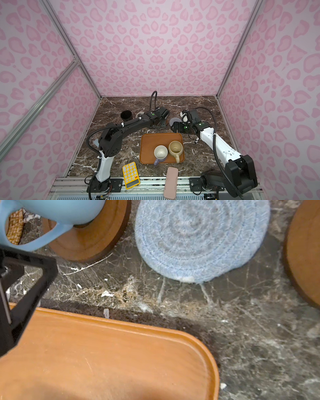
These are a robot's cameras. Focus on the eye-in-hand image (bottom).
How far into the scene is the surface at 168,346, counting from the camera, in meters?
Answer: 0.218 m
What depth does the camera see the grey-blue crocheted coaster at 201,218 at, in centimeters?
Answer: 21.7 cm
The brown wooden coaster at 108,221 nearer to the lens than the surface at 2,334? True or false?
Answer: False
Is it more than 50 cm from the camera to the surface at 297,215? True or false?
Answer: False
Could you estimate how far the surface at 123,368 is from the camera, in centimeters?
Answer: 22.5 cm
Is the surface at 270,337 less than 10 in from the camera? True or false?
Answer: True
